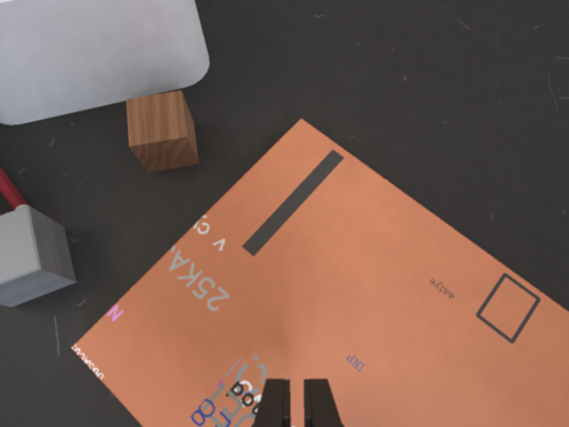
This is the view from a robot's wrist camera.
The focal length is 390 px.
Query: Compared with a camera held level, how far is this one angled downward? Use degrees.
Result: 69
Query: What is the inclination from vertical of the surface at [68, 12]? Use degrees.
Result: 0
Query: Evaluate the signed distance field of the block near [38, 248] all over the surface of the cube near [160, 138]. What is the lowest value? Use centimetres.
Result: 5.7
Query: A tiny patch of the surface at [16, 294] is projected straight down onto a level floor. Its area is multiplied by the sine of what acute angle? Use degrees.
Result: 0
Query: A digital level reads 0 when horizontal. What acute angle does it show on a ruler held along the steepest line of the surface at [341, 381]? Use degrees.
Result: 0
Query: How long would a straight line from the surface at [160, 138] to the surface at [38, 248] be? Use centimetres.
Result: 8.2
